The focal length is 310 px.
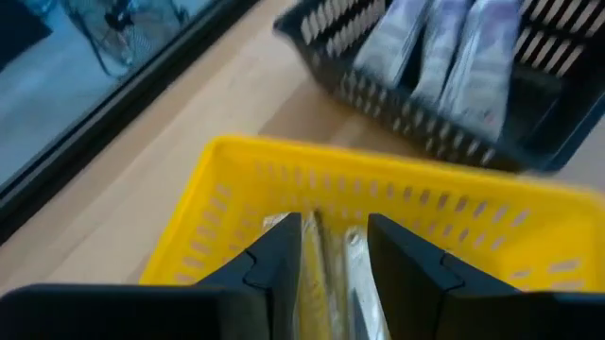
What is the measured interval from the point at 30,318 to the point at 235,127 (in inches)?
7.25

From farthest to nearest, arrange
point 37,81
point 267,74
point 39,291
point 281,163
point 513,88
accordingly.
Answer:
point 37,81 → point 267,74 → point 513,88 → point 281,163 → point 39,291

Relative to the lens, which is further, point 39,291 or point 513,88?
point 513,88

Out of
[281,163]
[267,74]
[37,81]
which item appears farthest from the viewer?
[37,81]

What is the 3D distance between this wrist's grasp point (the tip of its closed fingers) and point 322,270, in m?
0.040

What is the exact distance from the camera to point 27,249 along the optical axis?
0.653ft

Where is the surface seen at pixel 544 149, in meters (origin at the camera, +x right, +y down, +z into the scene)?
(0.092, -0.009, 0.117)

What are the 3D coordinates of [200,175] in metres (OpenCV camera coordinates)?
(-0.046, 0.001, 0.135)

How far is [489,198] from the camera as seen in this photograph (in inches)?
4.37

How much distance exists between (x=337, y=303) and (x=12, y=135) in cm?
200.9

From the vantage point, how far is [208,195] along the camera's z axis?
0.139m

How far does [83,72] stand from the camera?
161.5 centimetres

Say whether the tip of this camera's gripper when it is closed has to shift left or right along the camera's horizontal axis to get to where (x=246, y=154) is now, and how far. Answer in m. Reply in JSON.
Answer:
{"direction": "left", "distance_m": 0.037}

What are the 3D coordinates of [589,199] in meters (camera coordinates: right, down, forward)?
(0.091, 0.009, 0.097)

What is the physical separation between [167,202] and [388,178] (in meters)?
0.142

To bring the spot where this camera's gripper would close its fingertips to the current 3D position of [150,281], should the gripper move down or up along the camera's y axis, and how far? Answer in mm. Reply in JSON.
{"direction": "down", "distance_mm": 24}

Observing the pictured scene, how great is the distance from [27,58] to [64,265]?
7.563 feet

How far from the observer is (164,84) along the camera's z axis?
24.5 cm

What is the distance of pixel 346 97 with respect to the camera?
0.190m

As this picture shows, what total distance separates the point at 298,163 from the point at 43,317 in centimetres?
10.2

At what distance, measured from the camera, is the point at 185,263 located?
0.131 m

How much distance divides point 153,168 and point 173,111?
4.9cm

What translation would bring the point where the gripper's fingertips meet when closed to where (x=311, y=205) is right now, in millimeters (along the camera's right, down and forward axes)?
(-7, -3, 43)

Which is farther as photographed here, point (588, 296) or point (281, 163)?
point (281, 163)

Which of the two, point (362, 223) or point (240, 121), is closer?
point (362, 223)

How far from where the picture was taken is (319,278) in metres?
0.138

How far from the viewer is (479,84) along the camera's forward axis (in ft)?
0.518
